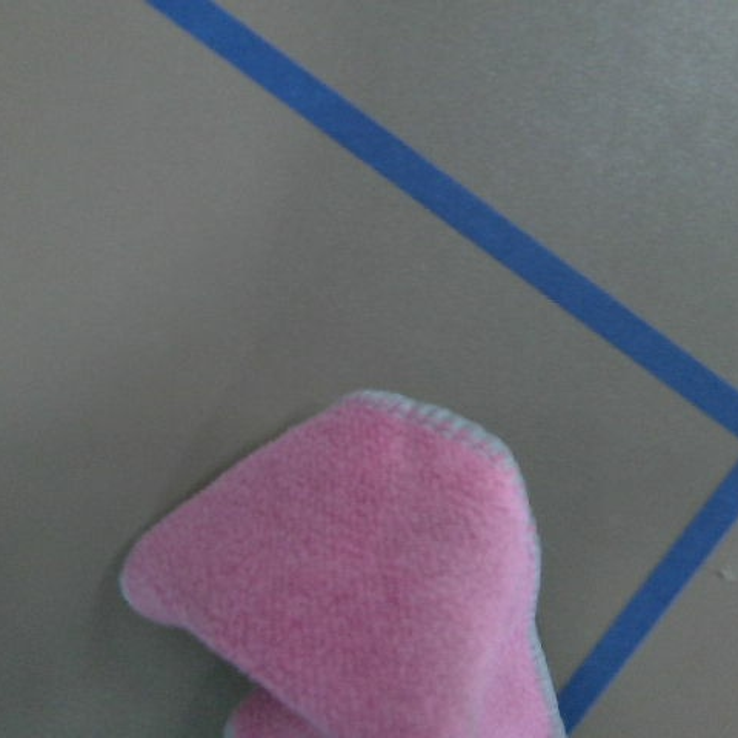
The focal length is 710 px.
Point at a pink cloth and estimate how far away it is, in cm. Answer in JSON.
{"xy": [357, 565], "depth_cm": 15.6}
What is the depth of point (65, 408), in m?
0.18
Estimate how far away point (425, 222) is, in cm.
18.3
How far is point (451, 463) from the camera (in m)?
0.17
